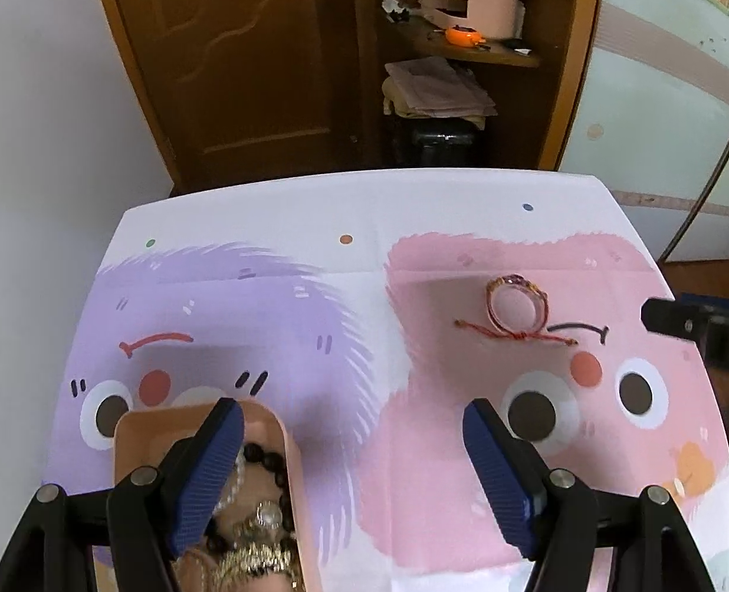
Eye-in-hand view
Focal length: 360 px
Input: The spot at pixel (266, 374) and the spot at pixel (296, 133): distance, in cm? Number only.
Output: 129.0
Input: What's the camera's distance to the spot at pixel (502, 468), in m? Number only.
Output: 0.082
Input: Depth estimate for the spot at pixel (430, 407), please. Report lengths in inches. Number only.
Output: 10.0
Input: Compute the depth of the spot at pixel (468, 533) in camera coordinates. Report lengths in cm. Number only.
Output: 19.7
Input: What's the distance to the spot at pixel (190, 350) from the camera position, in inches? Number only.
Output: 11.2
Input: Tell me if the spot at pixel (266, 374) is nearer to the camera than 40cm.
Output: yes
